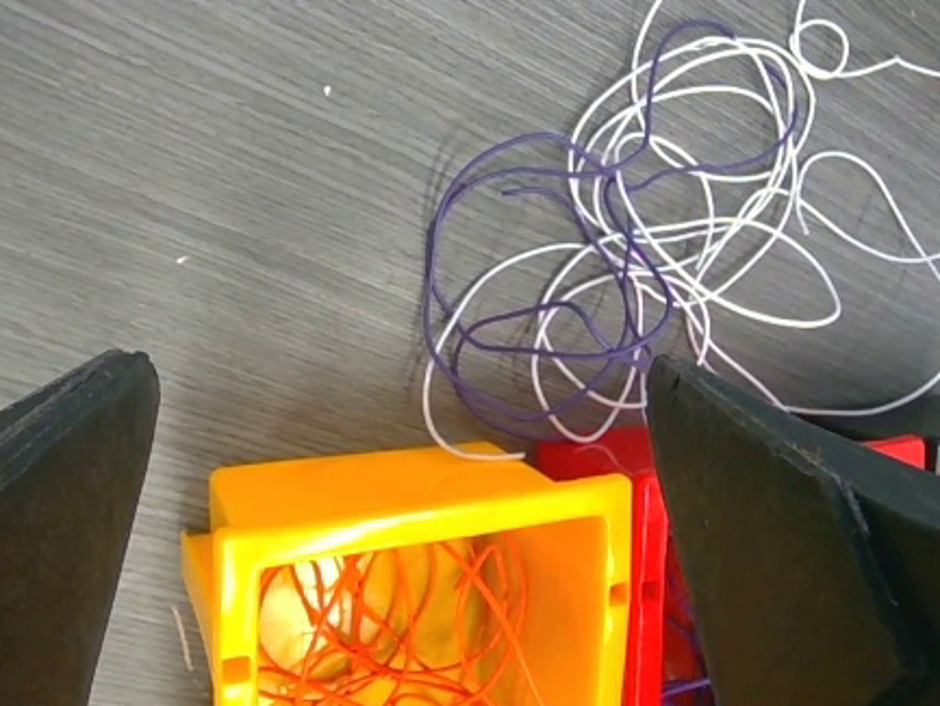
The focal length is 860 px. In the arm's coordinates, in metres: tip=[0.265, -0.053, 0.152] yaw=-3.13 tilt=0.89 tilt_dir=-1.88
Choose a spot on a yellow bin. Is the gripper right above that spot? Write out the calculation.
Yellow bin: at (424, 511)
Spot straight below the gripper: (246, 309)
Gap right in the picture ≈ 0.030 m
Gap up in the picture ≈ -0.046 m
Picture right, in the arm's axes = (cos(yaw), sin(yaw)) = (cos(-3.13), sin(-3.13)) = (-1.000, -0.012)
Picture up, in the arm's axes = (-sin(yaw), cos(yaw)) = (0.012, -1.000)
Move = gap right × picture right + gap up × picture up = 0.030 × (-1.000, -0.012) + (-0.046) × (0.012, -1.000) = (-0.031, 0.046) m
Goal = tip + move = (0.265, -0.053) + (-0.031, 0.046) = (0.234, -0.007) m
Distance to move = √((-0.031)² + 0.046²) = 0.055 m
Lined up (within 0.02 m)? 0.055 ≥ 0.02, so no
